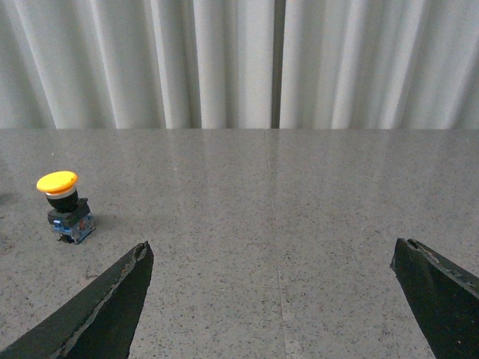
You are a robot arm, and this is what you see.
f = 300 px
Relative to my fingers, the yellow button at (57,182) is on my left.
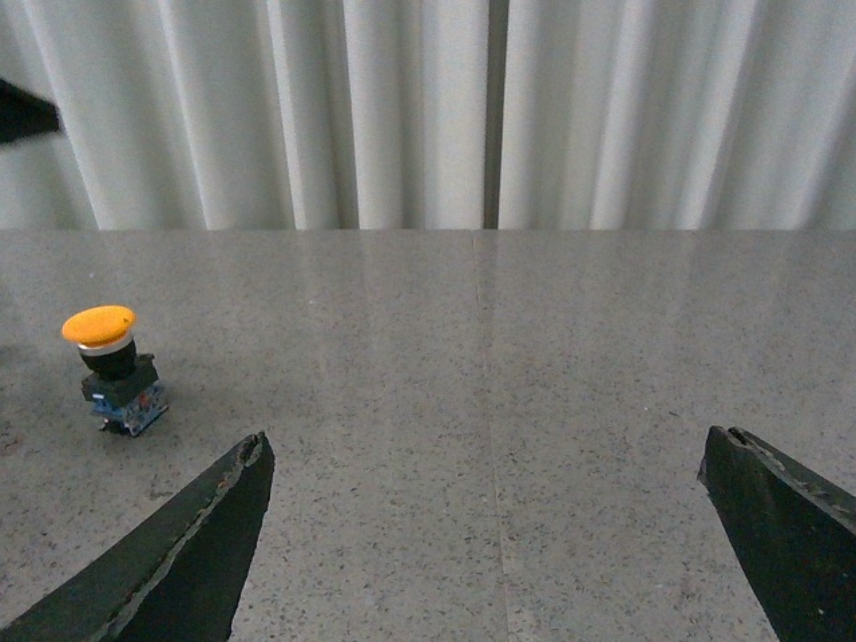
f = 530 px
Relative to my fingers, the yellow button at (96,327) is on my left.
